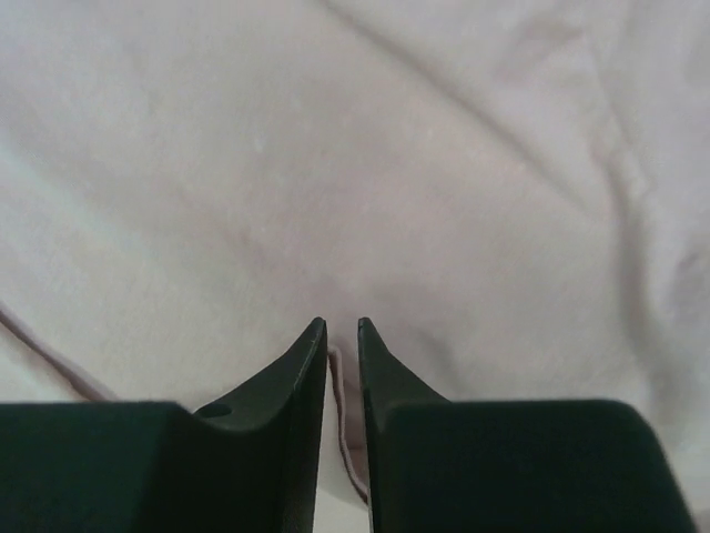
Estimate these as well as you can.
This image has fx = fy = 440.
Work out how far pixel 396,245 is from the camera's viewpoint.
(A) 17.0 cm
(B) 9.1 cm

A

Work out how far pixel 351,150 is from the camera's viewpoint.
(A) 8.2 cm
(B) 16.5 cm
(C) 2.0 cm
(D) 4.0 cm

B

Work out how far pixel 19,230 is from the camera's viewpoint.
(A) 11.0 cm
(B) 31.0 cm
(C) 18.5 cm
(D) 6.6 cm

C

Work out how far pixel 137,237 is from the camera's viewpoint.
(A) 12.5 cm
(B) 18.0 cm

B

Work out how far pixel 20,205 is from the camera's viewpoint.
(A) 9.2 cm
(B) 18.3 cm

B

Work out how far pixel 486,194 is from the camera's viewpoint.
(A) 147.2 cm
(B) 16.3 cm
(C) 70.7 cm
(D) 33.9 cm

B

